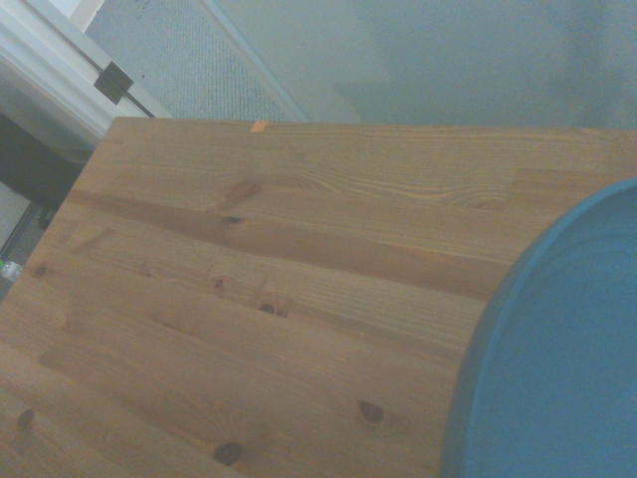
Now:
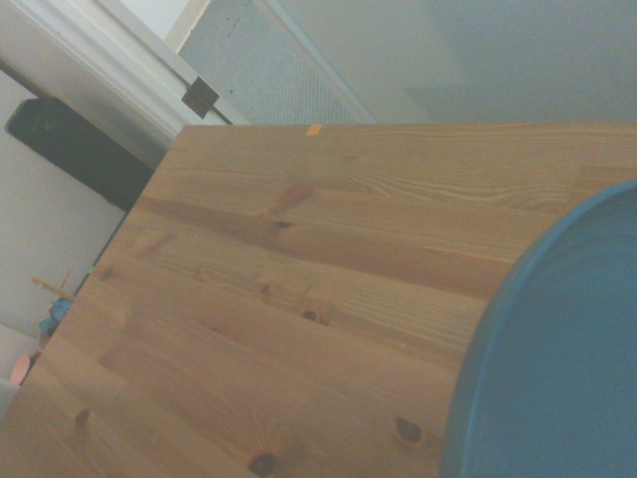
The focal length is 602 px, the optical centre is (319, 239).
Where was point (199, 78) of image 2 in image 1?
[112, 63]
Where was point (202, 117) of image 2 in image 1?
[116, 103]
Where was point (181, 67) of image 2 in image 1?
[92, 50]
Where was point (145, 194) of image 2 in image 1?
[77, 188]
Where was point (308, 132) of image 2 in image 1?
[252, 129]
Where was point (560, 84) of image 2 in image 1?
[480, 85]
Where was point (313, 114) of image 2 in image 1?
[231, 102]
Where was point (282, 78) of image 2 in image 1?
[198, 64]
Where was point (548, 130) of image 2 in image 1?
[487, 135]
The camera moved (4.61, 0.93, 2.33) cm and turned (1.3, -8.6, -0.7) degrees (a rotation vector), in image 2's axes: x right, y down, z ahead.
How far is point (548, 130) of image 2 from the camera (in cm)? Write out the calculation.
Same point in image 1: (487, 135)
Lens distortion: small
Corrected for the turn = (487, 135) rotated by (-1.3, 8.6, 0.7) degrees = (590, 146)
Parallax in x = 590 - 548 = 42 px
Pixels from centre = 590 - 319 = 271 px
Depth = (focal length × move right - pixels from centre × move ahead) / parallax = (602 × 4.61 - 271 × 2.33) / 42 = (2775.22 - 631.43) / 42 = 2143.79 / 42 = 51.0 cm
